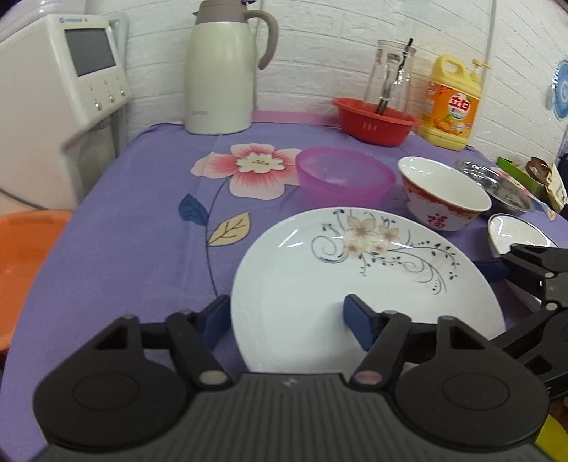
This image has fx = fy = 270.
the red basket at 373,120 range from camera (millimetres) = 426
depth reading for the purple cloth at 124,220 (millimetres) = 217
Euclidean the yellow bottle at 451,103–the cream jug at 220,71 (millimetres) = 513
the yellow bottle at 451,103 depth (from camera) (millimetres) = 489
